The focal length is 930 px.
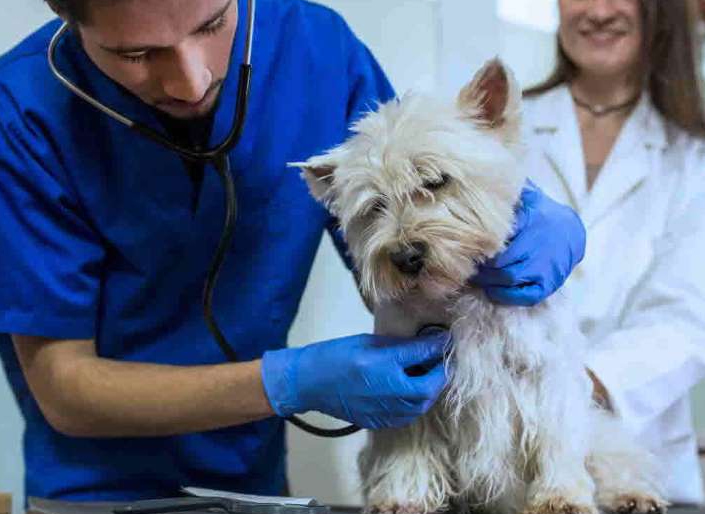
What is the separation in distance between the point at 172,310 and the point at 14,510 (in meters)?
0.58

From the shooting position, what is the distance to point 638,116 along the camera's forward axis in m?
1.83

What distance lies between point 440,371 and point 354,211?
8.9 inches

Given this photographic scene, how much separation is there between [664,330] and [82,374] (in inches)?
38.0

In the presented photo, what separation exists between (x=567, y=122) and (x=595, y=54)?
141 mm

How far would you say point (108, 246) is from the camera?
54.1 inches

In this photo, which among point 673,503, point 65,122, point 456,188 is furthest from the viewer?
point 673,503

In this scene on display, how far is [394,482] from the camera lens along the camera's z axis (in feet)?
3.83

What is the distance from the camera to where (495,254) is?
1.12 m

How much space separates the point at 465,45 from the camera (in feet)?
7.18

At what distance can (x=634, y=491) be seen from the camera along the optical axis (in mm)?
1166

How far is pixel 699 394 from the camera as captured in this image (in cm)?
268

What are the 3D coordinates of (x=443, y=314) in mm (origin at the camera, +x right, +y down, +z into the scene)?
(114, 72, 1162)

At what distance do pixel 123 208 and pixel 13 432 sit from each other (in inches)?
24.0

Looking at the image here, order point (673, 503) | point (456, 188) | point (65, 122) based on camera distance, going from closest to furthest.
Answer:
point (456, 188) < point (65, 122) < point (673, 503)

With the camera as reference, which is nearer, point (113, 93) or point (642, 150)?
point (113, 93)

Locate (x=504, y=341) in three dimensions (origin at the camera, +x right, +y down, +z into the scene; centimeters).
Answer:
(19, 10, 114)

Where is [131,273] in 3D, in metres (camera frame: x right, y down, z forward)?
(-0.33, 0.02, 1.37)

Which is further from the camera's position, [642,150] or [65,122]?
[642,150]

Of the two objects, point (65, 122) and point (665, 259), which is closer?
point (65, 122)

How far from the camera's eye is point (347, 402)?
115 cm

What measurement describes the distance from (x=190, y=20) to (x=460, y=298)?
1.54 feet

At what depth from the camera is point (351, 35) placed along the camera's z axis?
157 cm
